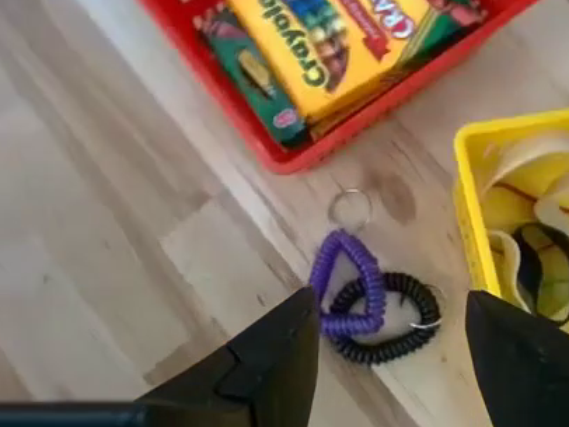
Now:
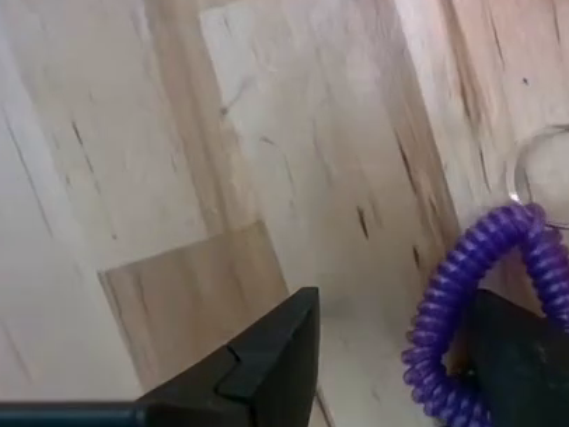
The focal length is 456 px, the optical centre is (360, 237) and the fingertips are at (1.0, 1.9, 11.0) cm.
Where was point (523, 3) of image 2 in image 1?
[293, 185]
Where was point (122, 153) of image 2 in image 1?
[140, 313]
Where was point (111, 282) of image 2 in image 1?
[150, 377]
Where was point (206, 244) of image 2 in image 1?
[191, 340]
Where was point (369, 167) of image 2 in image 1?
[255, 276]
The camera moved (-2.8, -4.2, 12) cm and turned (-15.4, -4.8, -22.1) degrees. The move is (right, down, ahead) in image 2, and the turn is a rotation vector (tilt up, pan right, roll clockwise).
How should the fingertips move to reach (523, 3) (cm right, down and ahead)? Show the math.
In image 1: (293, 185)
Lens distortion: small
With the camera's turn undone = (293, 185) rotated by (15.4, 4.8, 22.1) degrees = (378, 41)
Shift in x = 378 − 523 = -145 px
Pixels from centre = 378 − 360 = 18 px
Depth = (focal length × move right − pixels from centre × move ahead) / shift = (456 × (-2.8) − 18 × 12) / (-145) = (-1276.8 − 216) / (-145) = -1492.8 / (-145) = 10.3 cm
Right of the camera = (x − centre x) × depth / focal length = (523 − 360) × 10.3 / 456 = 3.7 cm
Down from the camera = (y − centre y) × depth / focal length = (3 − 237) × 10.3 / 456 = -5.3 cm
Offset = (right, down, depth) − fingertips = (3.7, -5.3, 10.3) − (1.0, 1.9, 11.0) = (2.7, -7.2, -0.7) cm
Is that point where the fingertips would close? no
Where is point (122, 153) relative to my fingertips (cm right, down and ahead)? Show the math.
In image 1: (140, 313)
Lens distortion: small
With the camera's turn undone = (140, 313) rotated by (15.4, 4.8, 22.1) degrees = (193, 113)
Shift in x = 193 − 122 = 71 px
Pixels from centre = 193 − 360 = -167 px
Depth = (focal length × move right − pixels from centre × move ahead) / shift = (456 × (-2.8) − (-167) × 12) / 71 = (-1276.8 − (-2004)) / 71 = 727.2 / 71 = 10.2 cm
Right of the camera = (x − centre x) × depth / focal length = (122 − 360) × 10.2 / 456 = -5.3 cm
Down from the camera = (y − centre y) × depth / focal length = (153 − 237) × 10.2 / 456 = -1.9 cm
Offset = (right, down, depth) − fingertips = (-5.3, -1.9, 10.2) − (1.0, 1.9, 11.0) = (-6.3, -3.8, -0.8) cm
Is that point where the fingertips would close? no
